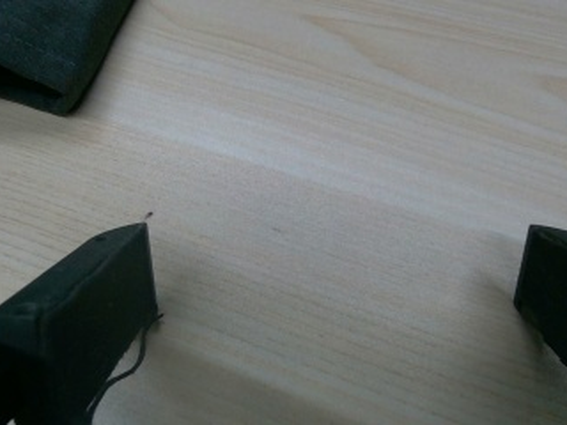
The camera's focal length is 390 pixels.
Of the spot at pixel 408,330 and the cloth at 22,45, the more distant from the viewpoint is the cloth at 22,45.
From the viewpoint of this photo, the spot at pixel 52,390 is 6 centimeters away.
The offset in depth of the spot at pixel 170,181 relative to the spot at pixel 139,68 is -2 centimeters.
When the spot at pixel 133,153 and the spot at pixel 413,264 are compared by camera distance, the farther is the spot at pixel 133,153.
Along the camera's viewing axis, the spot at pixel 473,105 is 13 centimeters out.
